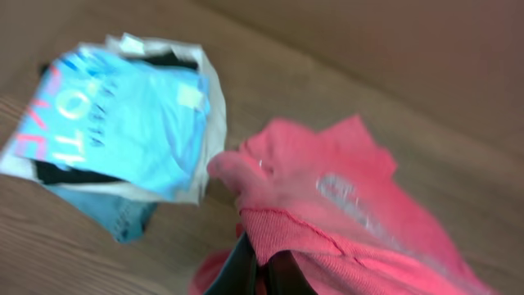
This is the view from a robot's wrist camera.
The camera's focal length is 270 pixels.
**Question:** How much jaw opening does the small white tag at pixel (191, 97) require? Answer in cm. Leave out the unit.
**Answer:** 4

**Question:** Tell me how far into the scene the small white tag at pixel (191, 97) sits, measured from the camera. Answer in cm. Leave out the unit.
**Answer:** 38

